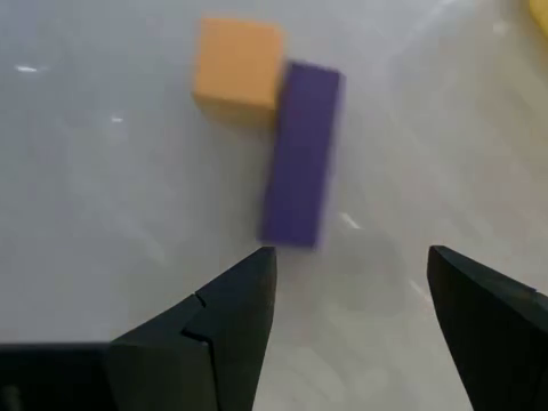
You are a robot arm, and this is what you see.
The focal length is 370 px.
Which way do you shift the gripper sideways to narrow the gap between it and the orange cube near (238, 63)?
Left

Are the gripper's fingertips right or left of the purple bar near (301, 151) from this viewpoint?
Right

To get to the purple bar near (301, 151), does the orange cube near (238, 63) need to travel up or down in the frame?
Down

